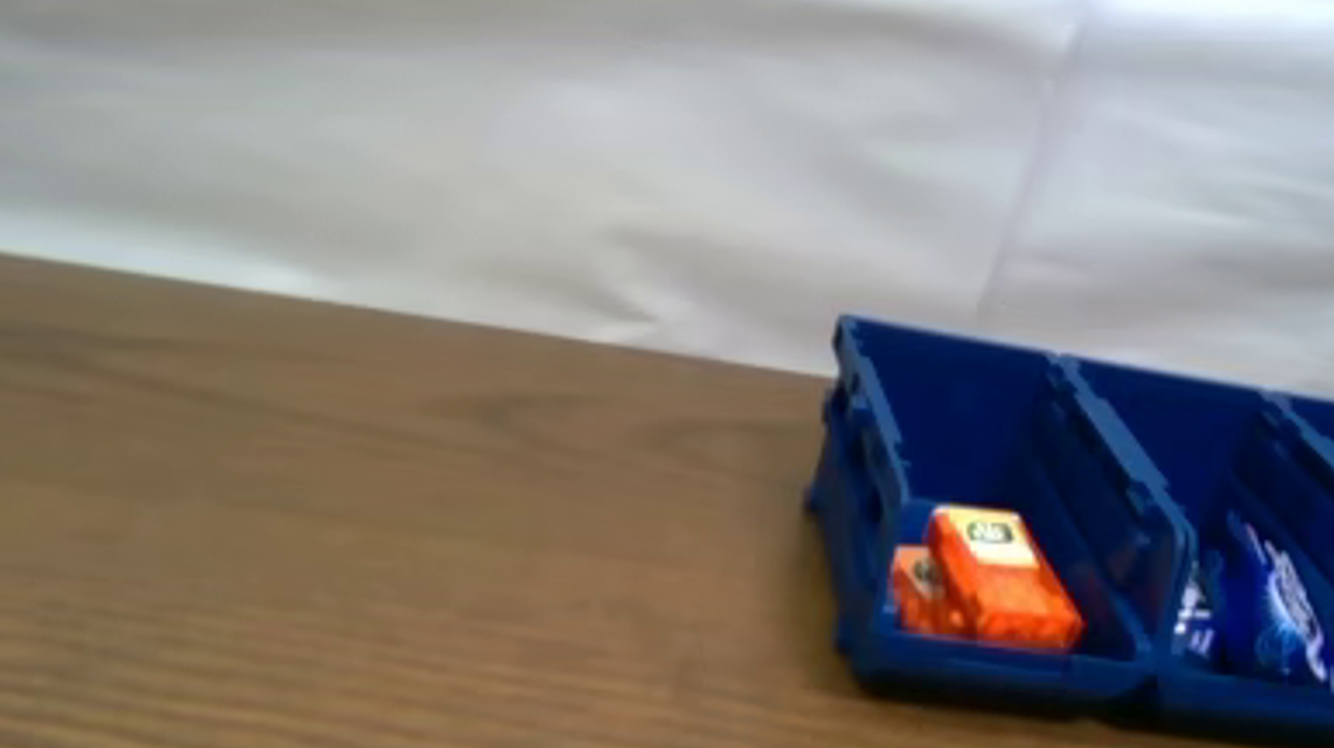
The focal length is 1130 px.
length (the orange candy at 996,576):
60 mm
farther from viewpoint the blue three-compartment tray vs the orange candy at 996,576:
the blue three-compartment tray
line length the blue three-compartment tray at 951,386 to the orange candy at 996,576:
125 mm
